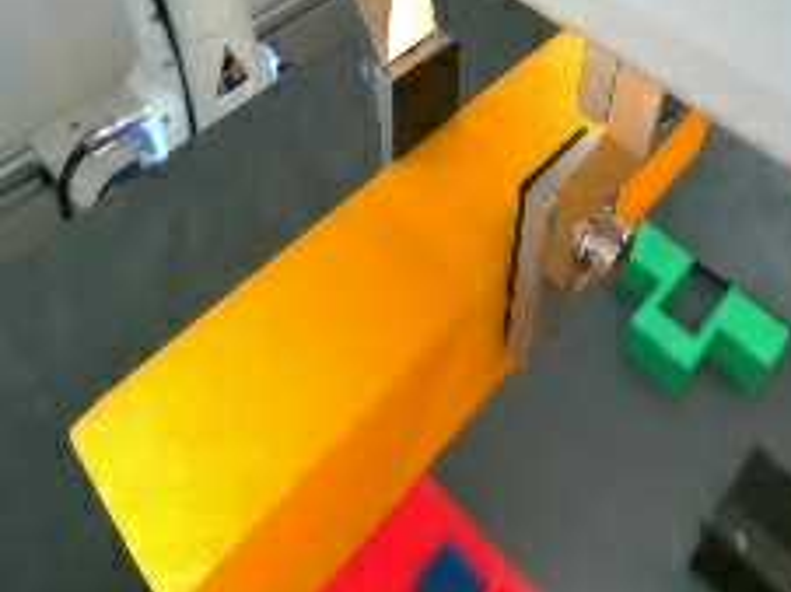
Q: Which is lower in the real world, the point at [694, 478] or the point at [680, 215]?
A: the point at [694, 478]
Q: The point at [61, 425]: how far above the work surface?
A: 0.10 metres
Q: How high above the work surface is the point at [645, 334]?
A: 0.03 metres
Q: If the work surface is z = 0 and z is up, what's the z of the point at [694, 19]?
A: 0.38 metres
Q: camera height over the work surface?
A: 0.41 metres
